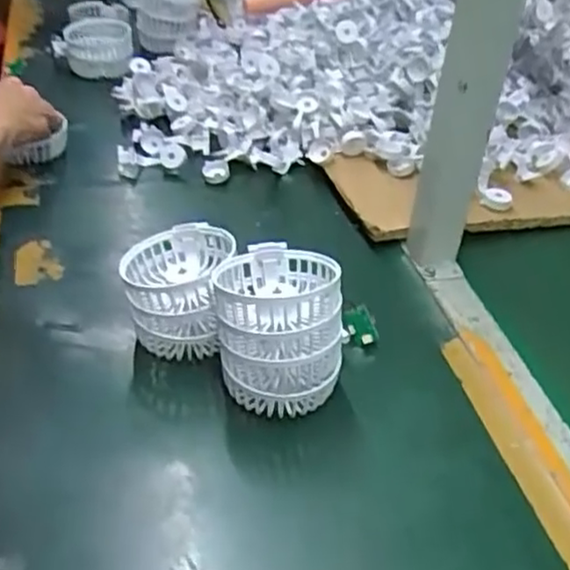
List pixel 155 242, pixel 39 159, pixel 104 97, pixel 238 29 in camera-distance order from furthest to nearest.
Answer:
1. pixel 238 29
2. pixel 104 97
3. pixel 39 159
4. pixel 155 242

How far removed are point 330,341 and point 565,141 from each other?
1.521 ft

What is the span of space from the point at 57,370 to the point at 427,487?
29.7cm

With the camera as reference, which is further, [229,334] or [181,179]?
[181,179]

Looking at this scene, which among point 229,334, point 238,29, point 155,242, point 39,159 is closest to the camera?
point 229,334

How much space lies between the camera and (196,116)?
2.668 feet

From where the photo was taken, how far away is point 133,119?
2.695 feet

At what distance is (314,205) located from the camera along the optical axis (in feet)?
2.43

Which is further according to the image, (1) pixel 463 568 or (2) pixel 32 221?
(2) pixel 32 221

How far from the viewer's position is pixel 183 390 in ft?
1.76

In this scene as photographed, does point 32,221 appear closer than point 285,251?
No

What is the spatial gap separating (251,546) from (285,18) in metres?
0.69

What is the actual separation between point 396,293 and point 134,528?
31.9 centimetres

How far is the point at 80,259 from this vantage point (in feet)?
2.09

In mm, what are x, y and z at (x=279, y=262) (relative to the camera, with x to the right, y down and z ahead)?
(-4, -17, 525)

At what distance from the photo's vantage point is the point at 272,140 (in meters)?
0.79

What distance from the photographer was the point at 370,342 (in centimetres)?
57.3

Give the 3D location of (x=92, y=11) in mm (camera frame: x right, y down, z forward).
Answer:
(-267, -379, 966)

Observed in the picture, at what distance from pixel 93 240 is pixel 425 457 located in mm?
373

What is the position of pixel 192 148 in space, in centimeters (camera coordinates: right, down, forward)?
(-10.4, -15.3, 78.1)

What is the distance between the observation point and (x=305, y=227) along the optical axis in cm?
72.8

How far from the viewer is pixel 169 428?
510 mm

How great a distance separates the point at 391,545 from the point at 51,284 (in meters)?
0.37
